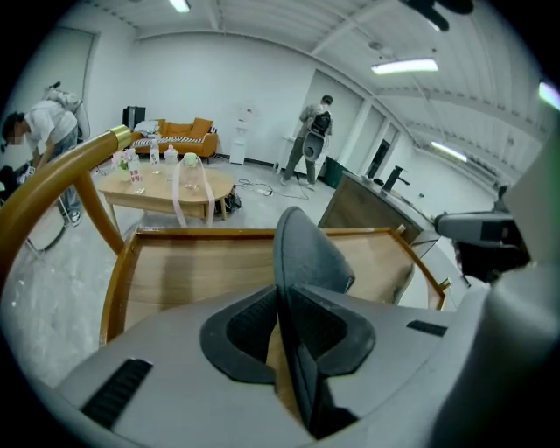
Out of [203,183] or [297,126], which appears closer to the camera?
[203,183]

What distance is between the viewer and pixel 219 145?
7.968 feet

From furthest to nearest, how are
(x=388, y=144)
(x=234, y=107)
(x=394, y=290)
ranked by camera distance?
(x=388, y=144) > (x=234, y=107) > (x=394, y=290)

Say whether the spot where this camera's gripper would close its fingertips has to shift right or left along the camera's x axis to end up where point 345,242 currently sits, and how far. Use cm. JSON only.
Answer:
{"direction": "right", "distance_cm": 12.5}

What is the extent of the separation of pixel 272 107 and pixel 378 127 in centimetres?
305.1

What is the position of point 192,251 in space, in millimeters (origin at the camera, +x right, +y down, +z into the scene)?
(-119, 39, 150)

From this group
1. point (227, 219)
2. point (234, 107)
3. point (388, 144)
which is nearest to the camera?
point (227, 219)

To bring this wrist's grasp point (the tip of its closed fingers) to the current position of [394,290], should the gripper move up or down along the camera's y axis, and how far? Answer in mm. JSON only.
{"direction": "down", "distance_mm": 83}

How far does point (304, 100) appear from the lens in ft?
7.084

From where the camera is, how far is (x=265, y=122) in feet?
7.667

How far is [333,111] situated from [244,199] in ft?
9.839

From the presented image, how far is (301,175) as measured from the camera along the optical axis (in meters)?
3.104

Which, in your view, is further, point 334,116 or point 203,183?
point 334,116

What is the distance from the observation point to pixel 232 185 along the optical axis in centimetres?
78.5

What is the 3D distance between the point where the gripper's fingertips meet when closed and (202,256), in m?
0.119

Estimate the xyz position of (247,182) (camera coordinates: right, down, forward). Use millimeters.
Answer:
(-542, -592, 1915)

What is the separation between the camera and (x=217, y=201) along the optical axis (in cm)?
103.3

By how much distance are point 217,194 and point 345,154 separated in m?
3.587

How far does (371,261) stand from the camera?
0.811ft

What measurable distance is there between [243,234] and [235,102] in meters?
3.051

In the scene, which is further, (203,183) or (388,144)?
(388,144)

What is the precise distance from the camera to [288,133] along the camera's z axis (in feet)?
8.465

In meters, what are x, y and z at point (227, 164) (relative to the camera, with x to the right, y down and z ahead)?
(-1.056, -1.087, 2.313)

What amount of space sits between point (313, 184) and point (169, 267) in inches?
110.26

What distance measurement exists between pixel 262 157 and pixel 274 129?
682 millimetres

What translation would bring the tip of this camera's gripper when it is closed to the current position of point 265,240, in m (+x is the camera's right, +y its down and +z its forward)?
(-0.035, -0.025, 0.091)

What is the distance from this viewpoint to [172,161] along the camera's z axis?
579 mm
